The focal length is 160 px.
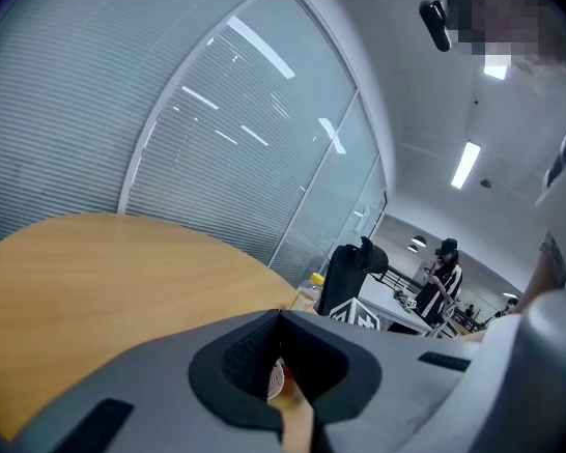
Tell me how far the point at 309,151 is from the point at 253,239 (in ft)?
2.51

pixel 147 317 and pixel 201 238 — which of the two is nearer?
pixel 147 317

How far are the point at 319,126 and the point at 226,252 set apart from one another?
107.6 cm

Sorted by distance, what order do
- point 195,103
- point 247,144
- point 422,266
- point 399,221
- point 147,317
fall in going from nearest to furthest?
point 147,317
point 195,103
point 247,144
point 399,221
point 422,266

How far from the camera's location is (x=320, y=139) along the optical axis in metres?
1.11

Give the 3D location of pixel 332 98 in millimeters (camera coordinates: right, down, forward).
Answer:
(381, -989, 1004)

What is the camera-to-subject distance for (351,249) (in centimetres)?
75.9

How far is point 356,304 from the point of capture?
0.22m

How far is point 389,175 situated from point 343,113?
193.6 centimetres

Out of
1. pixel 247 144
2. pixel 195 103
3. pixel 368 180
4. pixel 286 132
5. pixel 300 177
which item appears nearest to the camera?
pixel 195 103

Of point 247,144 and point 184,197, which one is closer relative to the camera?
point 184,197

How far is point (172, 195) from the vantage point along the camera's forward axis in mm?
643

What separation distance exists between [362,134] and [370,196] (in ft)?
3.74

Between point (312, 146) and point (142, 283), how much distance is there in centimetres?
121.8

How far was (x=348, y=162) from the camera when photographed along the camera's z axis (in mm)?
1484

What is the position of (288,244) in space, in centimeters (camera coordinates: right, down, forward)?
(5.1, 15.7, 137.9)

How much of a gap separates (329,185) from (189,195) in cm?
116.6

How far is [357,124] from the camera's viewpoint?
1327mm

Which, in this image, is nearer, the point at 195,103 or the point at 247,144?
the point at 195,103

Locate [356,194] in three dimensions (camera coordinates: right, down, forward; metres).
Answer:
(0.936, -0.418, 1.897)

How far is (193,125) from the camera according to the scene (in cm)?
58.0

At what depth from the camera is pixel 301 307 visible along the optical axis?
422 mm

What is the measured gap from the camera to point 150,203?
0.58 m
